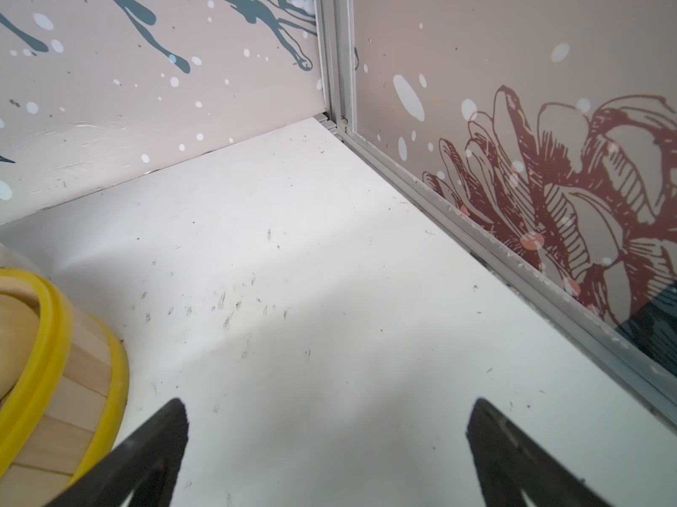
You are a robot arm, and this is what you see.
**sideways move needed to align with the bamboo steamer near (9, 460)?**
13.5 cm to the left to line up with the bamboo steamer near (9, 460).

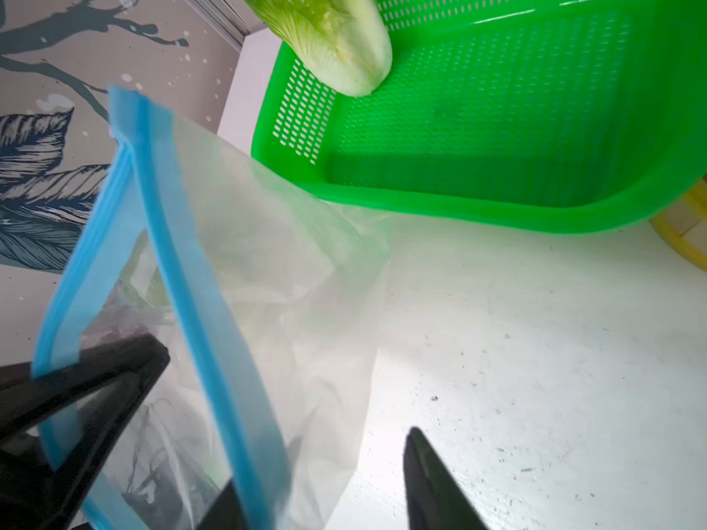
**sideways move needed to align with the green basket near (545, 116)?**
18.9 cm to the right to line up with the green basket near (545, 116).

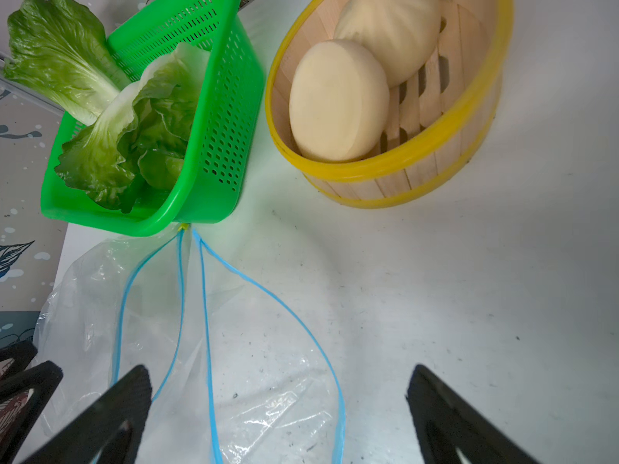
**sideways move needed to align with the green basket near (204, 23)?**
9.3 cm to the left to line up with the green basket near (204, 23).

